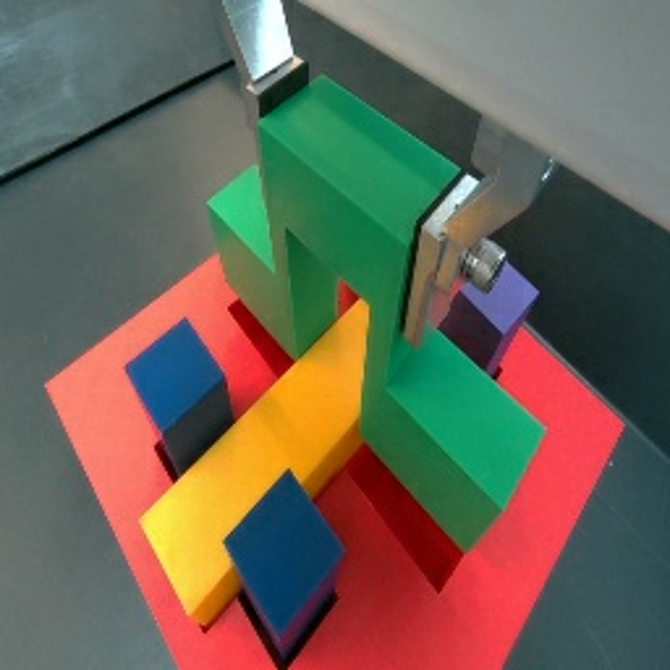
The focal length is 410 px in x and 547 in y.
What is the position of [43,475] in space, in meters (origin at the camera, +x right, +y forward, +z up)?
(-0.177, 0.252, -0.066)

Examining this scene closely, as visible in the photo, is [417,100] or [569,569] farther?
[417,100]

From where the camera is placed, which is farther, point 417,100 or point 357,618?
point 417,100

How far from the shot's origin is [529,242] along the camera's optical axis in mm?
302

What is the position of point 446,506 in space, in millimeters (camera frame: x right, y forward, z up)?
(46, 158, -50)

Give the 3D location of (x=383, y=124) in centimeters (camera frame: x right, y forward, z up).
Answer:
(1.8, 12.8, 5.0)

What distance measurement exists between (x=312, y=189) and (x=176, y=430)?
90 millimetres

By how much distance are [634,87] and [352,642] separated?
176 millimetres

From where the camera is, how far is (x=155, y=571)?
0.599ft

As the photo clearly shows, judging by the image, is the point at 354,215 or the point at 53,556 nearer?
the point at 354,215

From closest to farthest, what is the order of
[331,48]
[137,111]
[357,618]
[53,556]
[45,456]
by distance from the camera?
[357,618] < [53,556] < [45,456] < [331,48] < [137,111]

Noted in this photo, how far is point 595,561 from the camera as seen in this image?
0.25m

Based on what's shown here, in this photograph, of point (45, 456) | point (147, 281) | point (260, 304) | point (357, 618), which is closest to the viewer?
point (357, 618)

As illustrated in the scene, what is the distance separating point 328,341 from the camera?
0.21 m

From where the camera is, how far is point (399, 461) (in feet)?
0.56

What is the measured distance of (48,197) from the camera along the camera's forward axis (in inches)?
13.97

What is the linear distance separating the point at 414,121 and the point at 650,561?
0.947 ft

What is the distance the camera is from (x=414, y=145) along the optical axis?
0.403 ft

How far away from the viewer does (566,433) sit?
22.4 centimetres

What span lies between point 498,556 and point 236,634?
0.12 m

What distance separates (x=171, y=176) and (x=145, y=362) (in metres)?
0.25

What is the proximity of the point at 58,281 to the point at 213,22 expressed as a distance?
270 mm

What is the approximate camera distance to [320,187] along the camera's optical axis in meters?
0.12
